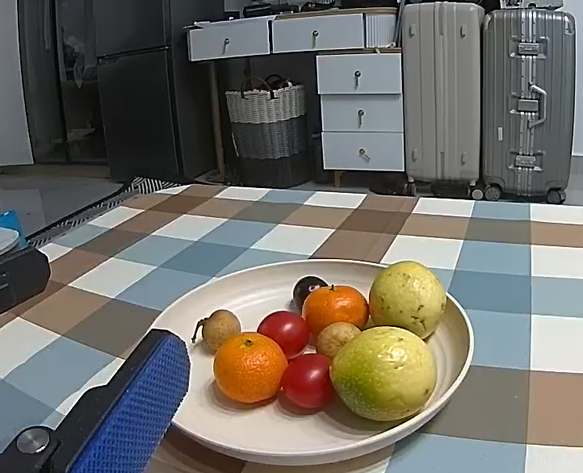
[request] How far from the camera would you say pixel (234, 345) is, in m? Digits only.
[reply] 0.265
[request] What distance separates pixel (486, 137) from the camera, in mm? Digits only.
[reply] 1721
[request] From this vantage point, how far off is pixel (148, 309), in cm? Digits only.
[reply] 38.4
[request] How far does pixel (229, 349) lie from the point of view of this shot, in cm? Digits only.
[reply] 26.4
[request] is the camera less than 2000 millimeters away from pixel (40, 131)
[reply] no
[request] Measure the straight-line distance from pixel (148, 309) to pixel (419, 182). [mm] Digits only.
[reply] 1661
